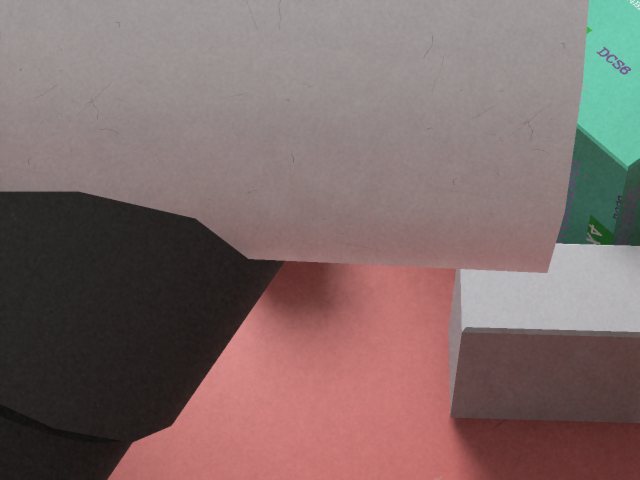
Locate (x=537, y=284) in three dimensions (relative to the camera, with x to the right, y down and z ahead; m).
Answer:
(0.064, 0.013, 0.626)

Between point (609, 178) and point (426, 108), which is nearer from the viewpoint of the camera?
point (426, 108)

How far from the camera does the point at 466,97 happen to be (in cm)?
28.8

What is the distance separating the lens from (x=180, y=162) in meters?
0.297

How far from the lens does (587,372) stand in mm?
633

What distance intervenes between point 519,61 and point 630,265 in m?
0.354

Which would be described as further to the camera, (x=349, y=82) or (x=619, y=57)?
(x=619, y=57)

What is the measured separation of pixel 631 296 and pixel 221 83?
35.5 centimetres

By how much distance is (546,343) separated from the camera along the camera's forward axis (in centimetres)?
62.1

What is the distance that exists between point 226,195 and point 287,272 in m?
0.388

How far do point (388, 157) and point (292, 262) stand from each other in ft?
1.302

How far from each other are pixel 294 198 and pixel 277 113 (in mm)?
15

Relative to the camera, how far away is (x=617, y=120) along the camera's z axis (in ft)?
2.100

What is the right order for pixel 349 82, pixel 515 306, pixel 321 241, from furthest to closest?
pixel 515 306
pixel 321 241
pixel 349 82

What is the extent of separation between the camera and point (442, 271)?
27.17 inches

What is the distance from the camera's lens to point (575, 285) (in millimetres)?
626

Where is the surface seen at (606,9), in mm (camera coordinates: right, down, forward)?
(90, -73, 666)

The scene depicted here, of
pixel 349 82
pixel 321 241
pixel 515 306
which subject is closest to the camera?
pixel 349 82

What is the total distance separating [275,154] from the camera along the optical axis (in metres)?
0.295

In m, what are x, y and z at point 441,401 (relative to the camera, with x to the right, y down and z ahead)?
(0.038, 0.050, 0.661)

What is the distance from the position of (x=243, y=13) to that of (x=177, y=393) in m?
0.076

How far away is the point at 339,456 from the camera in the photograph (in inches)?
25.54
